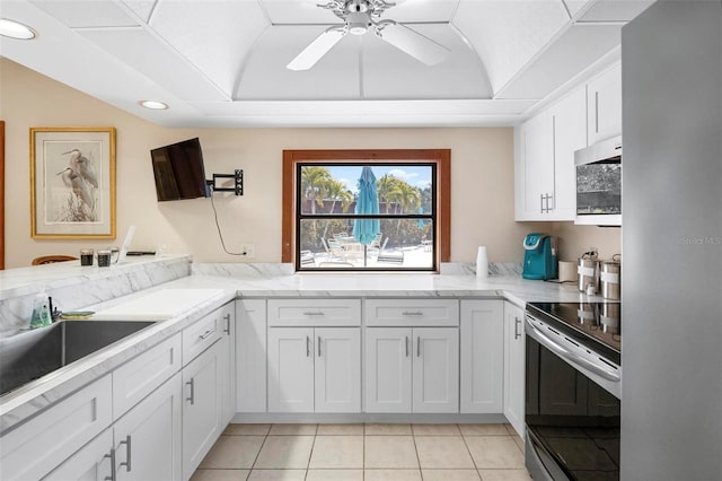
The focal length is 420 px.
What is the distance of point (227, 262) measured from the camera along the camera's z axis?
11.1 feet

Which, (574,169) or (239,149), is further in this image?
(239,149)

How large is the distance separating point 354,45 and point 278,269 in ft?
5.75

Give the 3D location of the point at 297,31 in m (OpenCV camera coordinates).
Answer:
(-0.38, -1.24, 2.49)

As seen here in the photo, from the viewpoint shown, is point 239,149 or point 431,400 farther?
point 239,149

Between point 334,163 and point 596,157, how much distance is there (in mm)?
2003

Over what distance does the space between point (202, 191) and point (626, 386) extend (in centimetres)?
286

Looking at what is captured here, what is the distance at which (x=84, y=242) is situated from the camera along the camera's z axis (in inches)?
135

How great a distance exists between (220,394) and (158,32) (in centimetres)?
190

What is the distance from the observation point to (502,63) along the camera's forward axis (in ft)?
7.90

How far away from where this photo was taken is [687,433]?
3.05ft

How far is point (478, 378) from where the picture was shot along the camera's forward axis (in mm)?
2699

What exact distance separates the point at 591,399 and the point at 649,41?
3.79 ft

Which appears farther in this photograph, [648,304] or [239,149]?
[239,149]

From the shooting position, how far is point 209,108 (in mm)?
2859

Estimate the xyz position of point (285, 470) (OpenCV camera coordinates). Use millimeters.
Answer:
(-401, 1228, 2242)

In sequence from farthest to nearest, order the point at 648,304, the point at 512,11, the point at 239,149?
the point at 239,149, the point at 512,11, the point at 648,304

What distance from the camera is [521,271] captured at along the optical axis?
11.0 feet

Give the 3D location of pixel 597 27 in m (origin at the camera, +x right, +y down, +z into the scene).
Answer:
(0.98, -0.88, 1.74)

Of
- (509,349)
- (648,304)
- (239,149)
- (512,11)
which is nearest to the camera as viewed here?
(648,304)

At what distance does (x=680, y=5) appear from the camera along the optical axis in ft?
3.02

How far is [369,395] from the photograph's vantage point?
2697mm

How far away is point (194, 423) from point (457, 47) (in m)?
2.57
